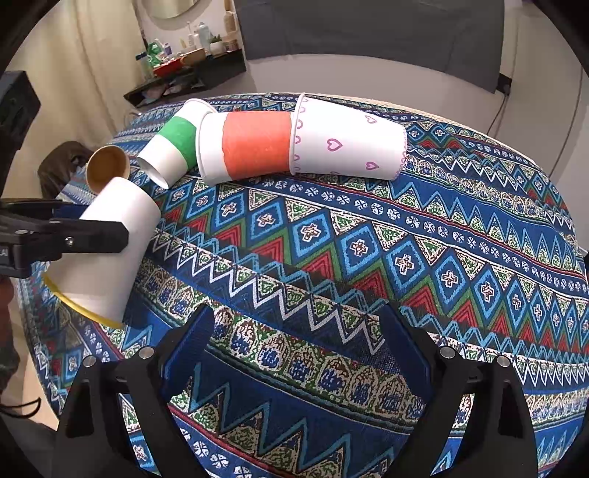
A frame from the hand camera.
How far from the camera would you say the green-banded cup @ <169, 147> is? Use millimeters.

186 mm

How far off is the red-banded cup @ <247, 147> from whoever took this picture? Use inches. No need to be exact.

6 in

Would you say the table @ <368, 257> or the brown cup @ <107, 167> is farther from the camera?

The brown cup

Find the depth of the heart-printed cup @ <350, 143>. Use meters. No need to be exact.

0.15 m

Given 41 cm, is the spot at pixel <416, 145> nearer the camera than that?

Yes

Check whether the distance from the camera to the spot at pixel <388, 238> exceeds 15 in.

No

